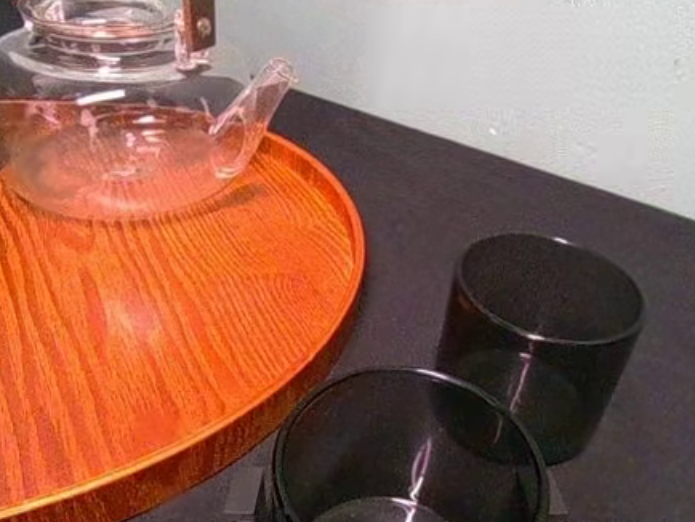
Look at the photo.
Question: Point 79,311 or point 50,175, which one's closer?
Answer: Point 79,311

Question: Checking: how far is the round orange-brown wooden tray near 95,353 from my camera right now? Answer 'NOT_FOUND' if you can't see it.
Answer: 25.3 cm

Question: How far away does point 594,479 sit from the point where this was shot?
Answer: 21.5 cm

